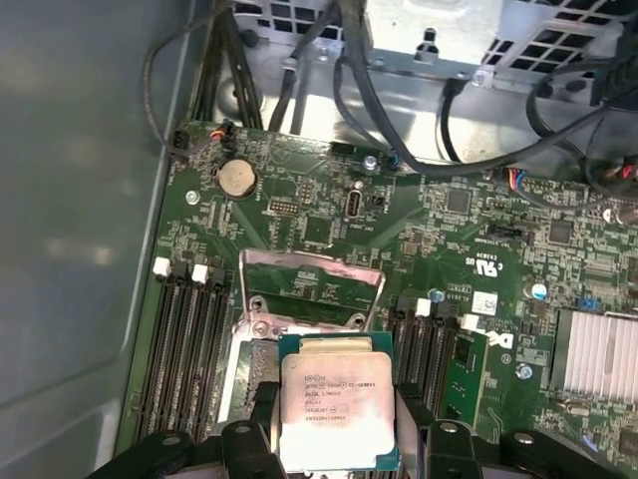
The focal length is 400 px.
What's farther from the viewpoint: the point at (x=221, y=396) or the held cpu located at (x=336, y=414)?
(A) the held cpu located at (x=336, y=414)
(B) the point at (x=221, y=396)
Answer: B
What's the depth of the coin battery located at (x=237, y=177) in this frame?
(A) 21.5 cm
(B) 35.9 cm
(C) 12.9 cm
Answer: A
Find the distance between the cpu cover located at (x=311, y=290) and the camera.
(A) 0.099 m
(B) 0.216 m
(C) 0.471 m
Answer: B
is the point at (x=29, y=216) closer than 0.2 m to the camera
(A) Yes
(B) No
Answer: A
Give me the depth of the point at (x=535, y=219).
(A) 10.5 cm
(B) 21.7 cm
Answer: B
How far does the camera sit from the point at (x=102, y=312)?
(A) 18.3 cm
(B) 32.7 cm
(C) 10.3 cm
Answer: A
